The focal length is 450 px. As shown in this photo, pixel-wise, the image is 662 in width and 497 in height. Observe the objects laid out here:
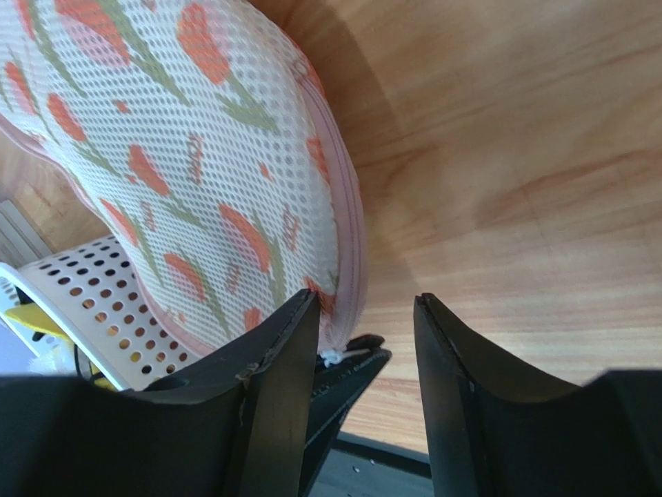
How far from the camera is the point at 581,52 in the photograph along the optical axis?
0.346 feet

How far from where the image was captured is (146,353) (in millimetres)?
311

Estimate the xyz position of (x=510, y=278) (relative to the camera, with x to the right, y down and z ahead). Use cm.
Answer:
(6.7, 1.1, 15.9)

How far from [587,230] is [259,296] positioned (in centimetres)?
12.5

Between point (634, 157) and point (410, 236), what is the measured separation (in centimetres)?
8.6

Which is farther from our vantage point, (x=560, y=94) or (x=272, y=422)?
(x=560, y=94)

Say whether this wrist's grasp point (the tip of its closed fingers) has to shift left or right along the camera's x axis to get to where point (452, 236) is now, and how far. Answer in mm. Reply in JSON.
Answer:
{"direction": "right", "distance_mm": 35}

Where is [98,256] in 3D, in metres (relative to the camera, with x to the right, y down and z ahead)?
(-0.164, 0.006, 0.327)

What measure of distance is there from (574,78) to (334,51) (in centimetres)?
7.8

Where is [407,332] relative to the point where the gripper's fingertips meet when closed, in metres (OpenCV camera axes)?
(0.027, 0.025, 0.069)

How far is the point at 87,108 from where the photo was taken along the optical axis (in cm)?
19.6

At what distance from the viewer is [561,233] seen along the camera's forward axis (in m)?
0.136

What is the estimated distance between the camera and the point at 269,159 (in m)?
0.140

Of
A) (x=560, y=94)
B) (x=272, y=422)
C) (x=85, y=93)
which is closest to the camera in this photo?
(x=272, y=422)

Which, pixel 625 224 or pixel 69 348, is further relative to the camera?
pixel 69 348

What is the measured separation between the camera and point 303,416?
11.7cm

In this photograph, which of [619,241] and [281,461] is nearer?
[281,461]

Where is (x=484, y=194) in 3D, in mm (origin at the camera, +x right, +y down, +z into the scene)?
(52, -18, 146)

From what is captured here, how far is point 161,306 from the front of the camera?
9.71 inches

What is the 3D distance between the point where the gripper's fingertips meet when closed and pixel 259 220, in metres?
0.046

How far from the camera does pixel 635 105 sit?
0.343ft

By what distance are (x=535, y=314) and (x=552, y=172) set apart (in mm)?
59

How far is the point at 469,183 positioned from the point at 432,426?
82mm

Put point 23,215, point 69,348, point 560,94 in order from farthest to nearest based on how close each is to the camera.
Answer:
point 23,215 > point 69,348 > point 560,94

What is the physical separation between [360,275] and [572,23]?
0.299 ft

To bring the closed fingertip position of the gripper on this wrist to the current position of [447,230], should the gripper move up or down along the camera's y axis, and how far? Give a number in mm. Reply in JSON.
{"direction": "up", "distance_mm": 24}

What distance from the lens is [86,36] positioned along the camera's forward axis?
175 millimetres
